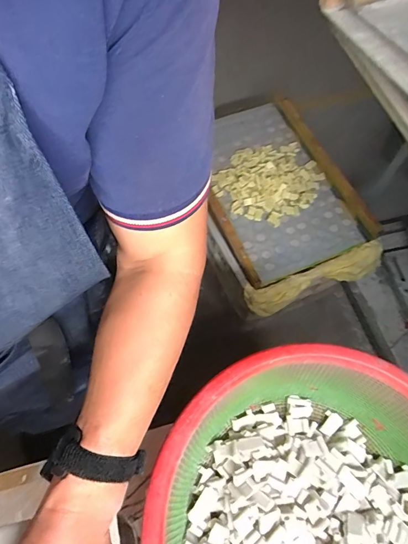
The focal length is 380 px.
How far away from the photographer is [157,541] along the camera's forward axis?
41.9 cm

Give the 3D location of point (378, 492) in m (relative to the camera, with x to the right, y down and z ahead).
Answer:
(0.257, 0.324, 0.556)

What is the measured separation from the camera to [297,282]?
1023 mm

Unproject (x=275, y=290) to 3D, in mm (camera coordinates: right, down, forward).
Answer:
(191, 50, 1015)

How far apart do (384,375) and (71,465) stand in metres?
0.425

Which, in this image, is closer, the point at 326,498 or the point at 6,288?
the point at 6,288

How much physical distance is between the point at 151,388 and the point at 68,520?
0.360 feet

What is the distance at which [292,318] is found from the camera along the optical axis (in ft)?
4.109

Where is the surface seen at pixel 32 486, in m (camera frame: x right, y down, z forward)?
(-0.258, 0.324, 0.572)

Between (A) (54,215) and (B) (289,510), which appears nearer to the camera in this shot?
(A) (54,215)

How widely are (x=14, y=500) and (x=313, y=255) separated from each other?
86.8cm

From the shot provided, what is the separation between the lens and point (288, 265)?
1.055 m

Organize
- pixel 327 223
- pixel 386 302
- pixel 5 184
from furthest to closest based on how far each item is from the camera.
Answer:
pixel 386 302 → pixel 327 223 → pixel 5 184

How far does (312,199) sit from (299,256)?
20.8cm

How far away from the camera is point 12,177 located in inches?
7.29

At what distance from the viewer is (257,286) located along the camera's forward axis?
101.8 centimetres

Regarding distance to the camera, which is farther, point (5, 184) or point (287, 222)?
point (287, 222)

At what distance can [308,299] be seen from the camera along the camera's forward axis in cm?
119.8

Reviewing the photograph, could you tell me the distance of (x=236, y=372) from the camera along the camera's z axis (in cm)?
50.6

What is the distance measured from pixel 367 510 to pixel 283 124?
1.159 meters

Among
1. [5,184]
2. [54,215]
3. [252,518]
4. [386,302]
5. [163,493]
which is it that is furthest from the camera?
[386,302]

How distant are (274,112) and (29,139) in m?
1.307

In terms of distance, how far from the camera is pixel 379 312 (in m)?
1.373
